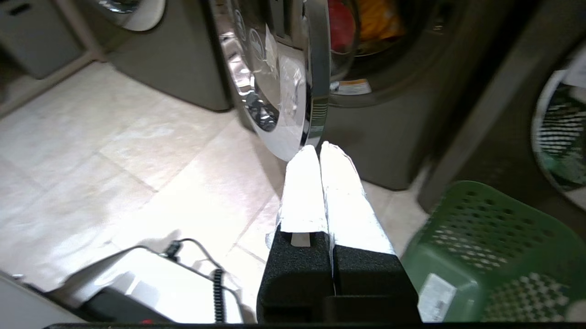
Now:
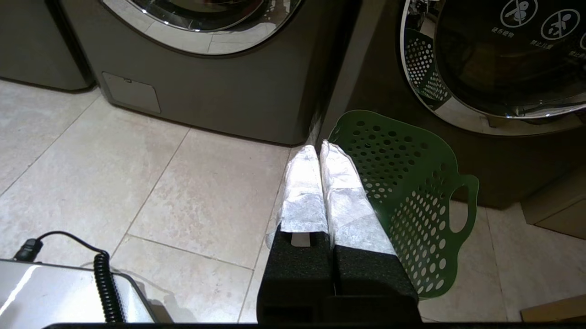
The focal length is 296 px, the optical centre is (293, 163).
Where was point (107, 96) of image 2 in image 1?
[241, 118]
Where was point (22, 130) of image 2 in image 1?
[179, 140]
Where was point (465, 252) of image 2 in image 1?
out of view
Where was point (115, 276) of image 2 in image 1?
[224, 289]
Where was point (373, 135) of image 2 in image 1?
[485, 207]
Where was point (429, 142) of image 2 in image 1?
[555, 231]
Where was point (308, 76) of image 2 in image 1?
[422, 133]
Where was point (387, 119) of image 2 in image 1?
[504, 197]
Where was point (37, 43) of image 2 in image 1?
[200, 76]
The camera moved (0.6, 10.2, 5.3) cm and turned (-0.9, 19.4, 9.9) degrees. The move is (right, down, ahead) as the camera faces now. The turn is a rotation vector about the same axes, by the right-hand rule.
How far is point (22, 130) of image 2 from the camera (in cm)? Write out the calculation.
In image 1: (179, 140)
Lens distortion: small
With the camera's turn undone = (179, 140) rotated by (0.9, -19.4, -9.9) degrees = (37, 164)
Parallax in y = 164 − 130 = 34 px
Pixels from centre = 164 − 163 = 1 px
Depth = (focal length × move down − pixels from centre × move ahead) / parallax = (296 × 10.2 − 1 × 5.3) / 34 = (3019.2 − 5.3) / 34 = 3013.9 / 34 = 88.6 cm
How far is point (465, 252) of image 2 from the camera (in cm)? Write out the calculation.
In image 1: out of view, so can't triangulate
Estimated depth ≈ 84.8 cm
